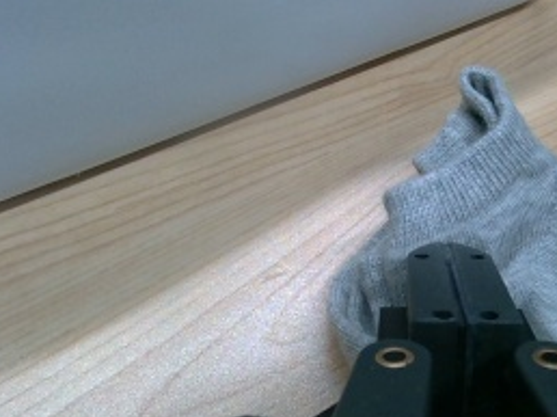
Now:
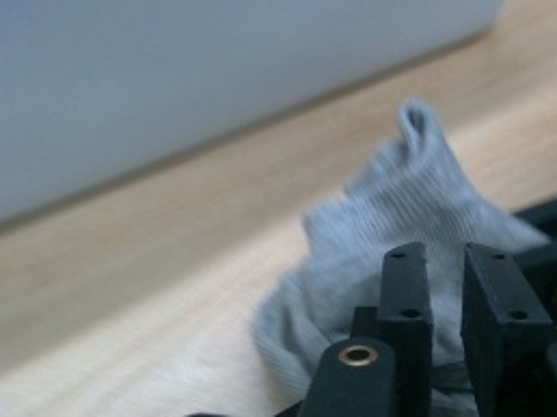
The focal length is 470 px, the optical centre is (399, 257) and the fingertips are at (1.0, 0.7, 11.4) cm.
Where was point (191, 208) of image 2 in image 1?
[243, 172]
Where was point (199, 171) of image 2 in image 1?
[248, 133]
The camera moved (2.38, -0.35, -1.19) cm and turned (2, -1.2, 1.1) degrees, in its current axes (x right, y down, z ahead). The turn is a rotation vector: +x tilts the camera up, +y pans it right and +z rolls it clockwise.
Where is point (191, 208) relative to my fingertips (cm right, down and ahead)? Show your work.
Same point in image 1: (243, 172)
Lens distortion: small
With the camera's turn undone = (243, 172) rotated by (-2, 1.2, -1.1) degrees = (253, 192)
Shift in x = 253 − 191 = 62 px
Pixels from centre = 253 − 399 = -146 px
Depth = (focal length × move right − pixels from centre × move ahead) / shift = (470 × 2.38 − (-146) × (-1.19)) / 62 = (1118.6 − 173.74) / 62 = 944.86 / 62 = 15.2 cm
Right of the camera = (x − centre x) × depth / focal length = (191 − 399) × 15.2 / 470 = -6.7 cm
Down from the camera = (y − centre y) × depth / focal length = (208 − 257) × 15.2 / 470 = -1.6 cm
From the fingertips = (right, down, depth) − fingertips = (-6.7, -1.6, 15.2) − (1.0, 0.7, 11.4) = (-7.7, -2.3, 3.8) cm
Between the fingers? no
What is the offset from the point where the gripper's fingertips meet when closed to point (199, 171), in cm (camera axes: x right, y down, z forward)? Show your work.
Same point in image 1: (248, 133)
Lens distortion: small
With the camera's turn undone = (248, 133) rotated by (-2, 1.2, -1.1) degrees = (258, 154)
Shift in x = 258 − 199 = 59 px
Pixels from centre = 258 − 399 = -141 px
Depth = (focal length × move right − pixels from centre × move ahead) / shift = (470 × 2.38 − (-141) × (-1.19)) / 59 = (1118.6 − 167.79) / 59 = 950.81 / 59 = 16.1 cm
Right of the camera = (x − centre x) × depth / focal length = (199 − 399) × 16.1 / 470 = -6.9 cm
Down from the camera = (y − centre y) × depth / focal length = (171 − 257) × 16.1 / 470 = -2.9 cm
From the fingertips = (right, down, depth) − fingertips = (-6.9, -2.9, 16.1) − (1.0, 0.7, 11.4) = (-7.9, -3.6, 4.7) cm
Between the fingers? no
